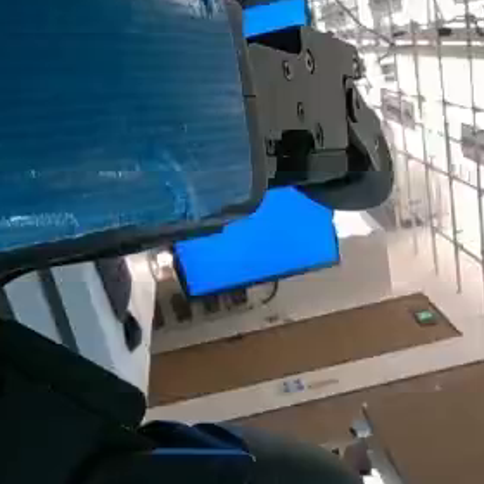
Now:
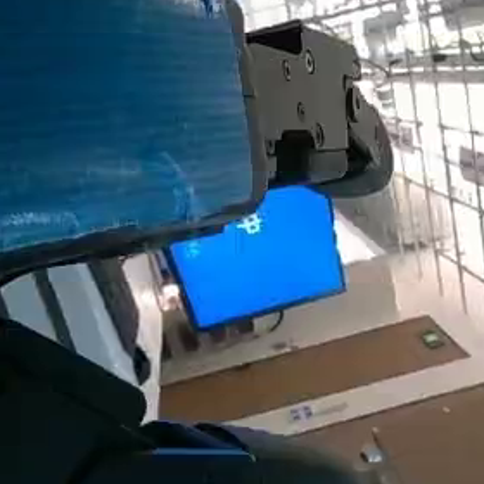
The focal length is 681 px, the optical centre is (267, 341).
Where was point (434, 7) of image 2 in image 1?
out of view
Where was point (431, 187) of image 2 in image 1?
[430, 164]
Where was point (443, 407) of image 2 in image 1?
[434, 385]
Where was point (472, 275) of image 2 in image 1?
[468, 254]
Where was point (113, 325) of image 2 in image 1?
[106, 296]
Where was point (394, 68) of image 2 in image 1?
[399, 40]
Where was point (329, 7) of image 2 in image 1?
out of view
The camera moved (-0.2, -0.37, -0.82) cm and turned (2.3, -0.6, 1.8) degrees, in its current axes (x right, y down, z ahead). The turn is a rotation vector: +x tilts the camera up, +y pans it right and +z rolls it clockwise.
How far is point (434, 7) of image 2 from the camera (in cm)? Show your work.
Same point in image 1: out of view, so can't triangulate
Depth ≈ 443.1 cm
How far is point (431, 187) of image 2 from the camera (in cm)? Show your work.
Same point in image 1: (430, 164)
Lens distortion: small
Without the rotation = (430, 164) rotated by (-2.3, 0.6, -1.8) degrees = (431, 187)
Shift in x = 431 - 431 = 0 px, too small to triangulate
Depth ≈ 500.5 cm
